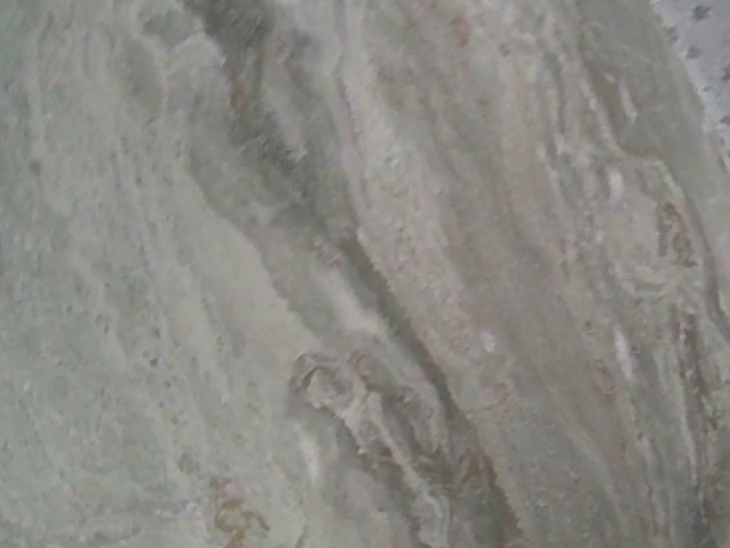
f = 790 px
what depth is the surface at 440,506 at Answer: Estimated at 33 centimeters.
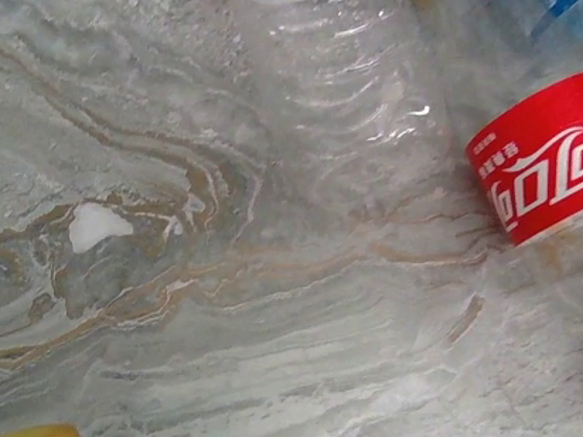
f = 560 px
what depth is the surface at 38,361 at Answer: Estimated at 19 centimeters.
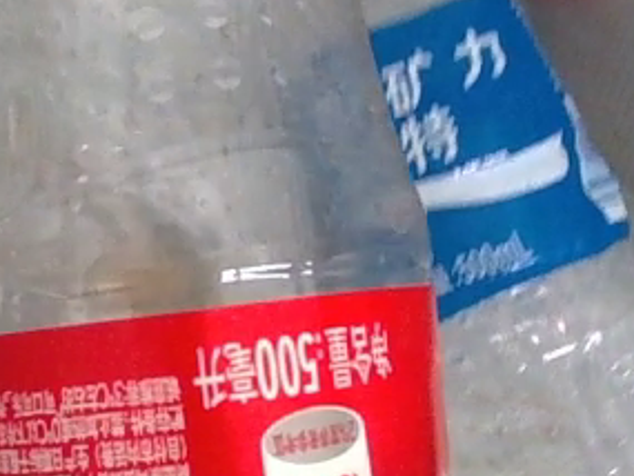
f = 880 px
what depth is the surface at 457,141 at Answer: Estimated at 20 centimeters.
